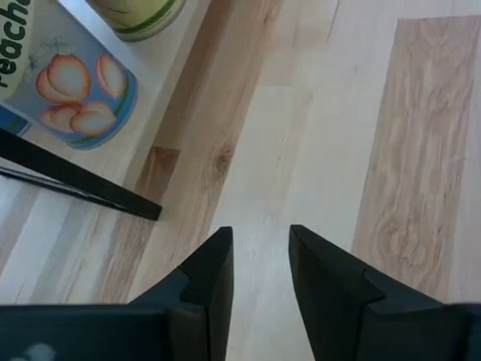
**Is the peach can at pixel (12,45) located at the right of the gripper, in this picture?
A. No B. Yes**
A

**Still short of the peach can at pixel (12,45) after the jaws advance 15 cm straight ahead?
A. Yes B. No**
B

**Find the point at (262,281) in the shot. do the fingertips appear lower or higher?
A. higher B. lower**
A

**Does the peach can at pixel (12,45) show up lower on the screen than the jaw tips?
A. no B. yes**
A

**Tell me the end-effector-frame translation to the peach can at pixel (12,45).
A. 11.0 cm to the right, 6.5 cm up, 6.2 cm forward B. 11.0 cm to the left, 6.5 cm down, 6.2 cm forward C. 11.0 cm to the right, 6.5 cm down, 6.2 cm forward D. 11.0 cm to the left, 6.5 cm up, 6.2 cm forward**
D

